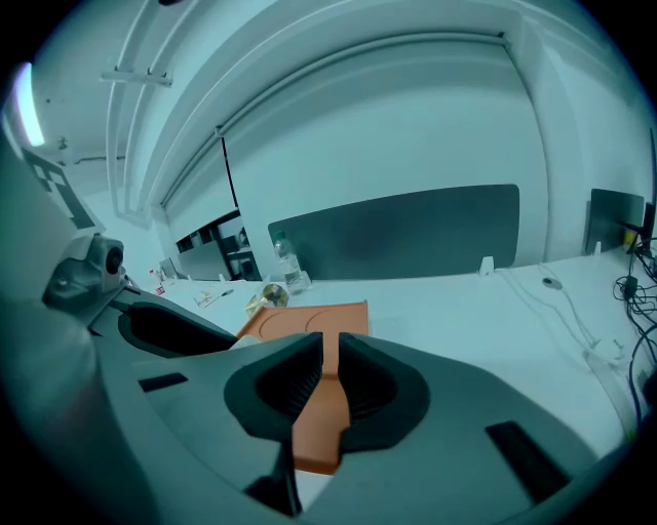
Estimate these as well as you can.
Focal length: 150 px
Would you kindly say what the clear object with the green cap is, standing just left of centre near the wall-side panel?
A plastic bottle
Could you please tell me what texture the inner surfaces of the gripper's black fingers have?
Ridged
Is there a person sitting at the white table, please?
No, nobody is there.
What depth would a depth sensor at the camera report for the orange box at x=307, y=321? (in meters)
0.280
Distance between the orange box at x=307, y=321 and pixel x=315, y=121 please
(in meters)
0.827
